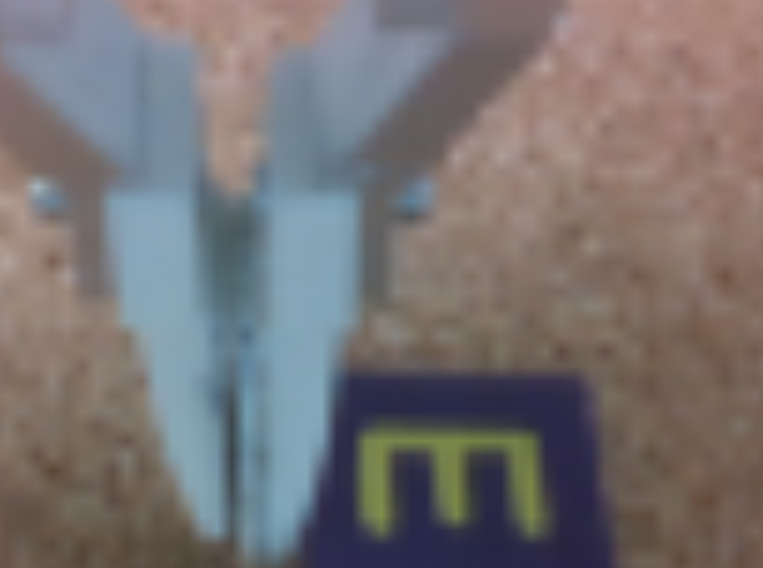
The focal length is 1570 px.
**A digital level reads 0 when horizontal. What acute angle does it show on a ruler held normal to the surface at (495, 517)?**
~85 deg

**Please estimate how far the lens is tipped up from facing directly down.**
~38 deg

